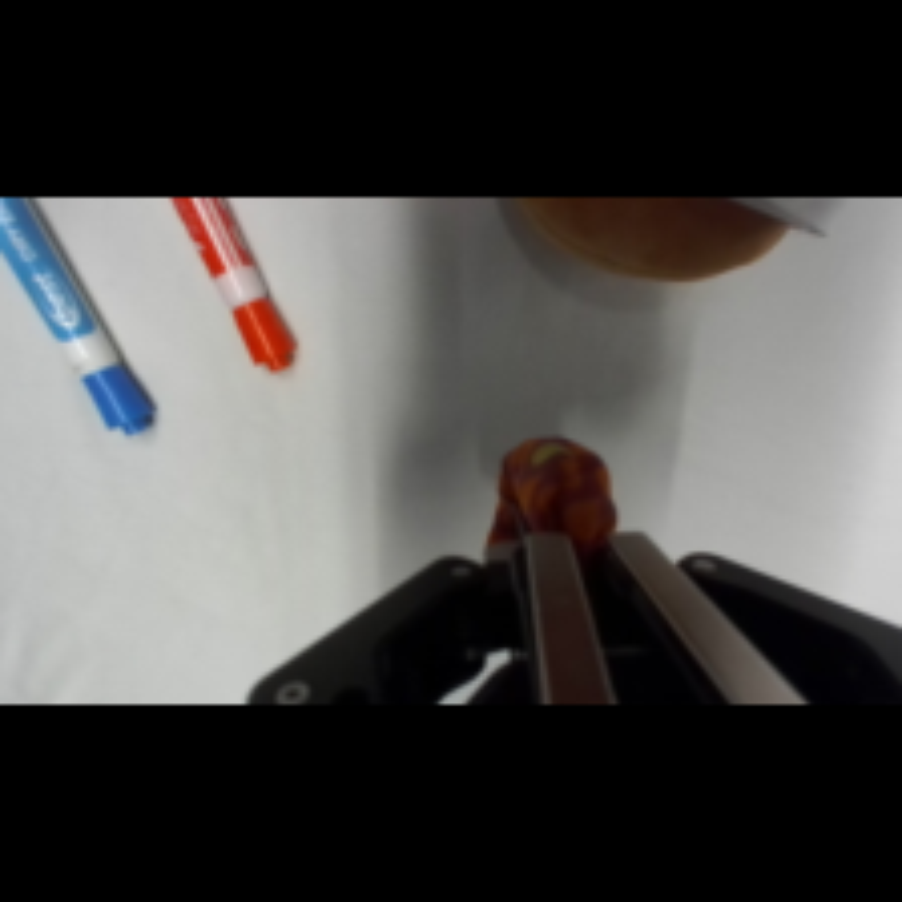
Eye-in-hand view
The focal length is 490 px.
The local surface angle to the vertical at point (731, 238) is 57 degrees.
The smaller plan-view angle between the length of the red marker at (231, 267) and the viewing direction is 25 degrees.
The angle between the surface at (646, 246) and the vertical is 45 degrees.
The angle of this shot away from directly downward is 17 degrees.
